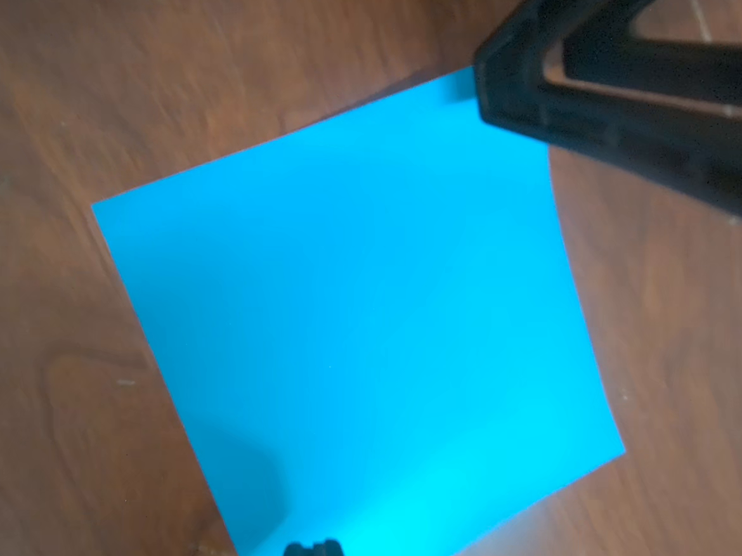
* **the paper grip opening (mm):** 116
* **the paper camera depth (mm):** 110
